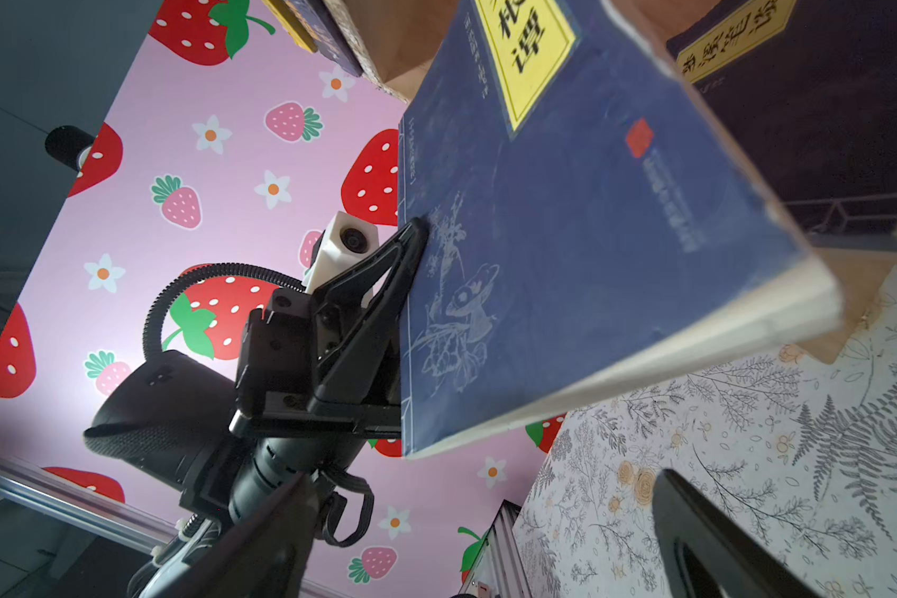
Q: To keep a napkin apart from the cover at (x=605, y=227), which side of the photo, left or right, should it be placed on?
A: Left.
Q: Drag the cover at (x=605, y=227) horizontally toward the nearest side edge of the frame. Which of its sides is at the front, right or left?
A: Right.
